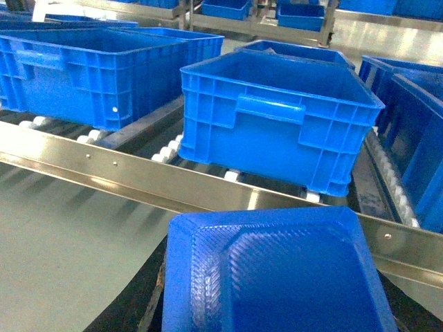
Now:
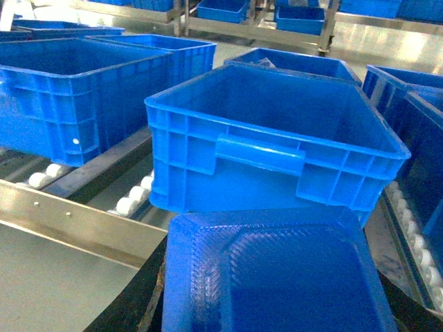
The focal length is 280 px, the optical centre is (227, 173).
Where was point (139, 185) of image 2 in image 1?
[167, 146]
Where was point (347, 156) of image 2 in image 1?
[337, 108]
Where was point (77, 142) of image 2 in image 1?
[116, 110]
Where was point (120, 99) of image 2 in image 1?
[148, 78]
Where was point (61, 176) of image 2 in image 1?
[101, 139]
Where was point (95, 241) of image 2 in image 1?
[135, 187]
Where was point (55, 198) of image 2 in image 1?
[105, 150]
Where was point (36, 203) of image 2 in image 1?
[88, 156]
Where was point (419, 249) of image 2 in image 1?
[398, 195]
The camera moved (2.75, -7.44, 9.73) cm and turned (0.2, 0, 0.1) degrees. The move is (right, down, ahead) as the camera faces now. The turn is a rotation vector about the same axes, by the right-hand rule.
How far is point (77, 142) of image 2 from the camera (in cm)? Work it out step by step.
In image 1: (116, 110)
Lens distortion: small
Without the rotation = (116, 110) rotated by (-0.2, 0, -0.1) degrees = (116, 111)
Parallax in x = 116 - 77 = 39 px
Pixels from centre = 116 - 227 = -111 px
Depth = (focal length * move right - pixels from centre * move ahead) / parallax = (280 * 2.75 - (-111) * 9.73) / 39 = (770 - (-1080.03)) / 39 = 1850.03 / 39 = 47.4 cm
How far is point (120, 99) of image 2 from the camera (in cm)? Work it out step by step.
In image 1: (148, 78)
Lens distortion: small
Without the rotation = (148, 78) rotated by (-0.2, 0, -0.1) degrees = (148, 79)
Parallax in x = 148 - 120 = 28 px
Pixels from centre = 148 - 227 = -79 px
Depth = (focal length * move right - pixels from centre * move ahead) / parallax = (280 * 2.75 - (-79) * 9.73) / 28 = (770 - (-768.67)) / 28 = 1538.67 / 28 = 55.0 cm
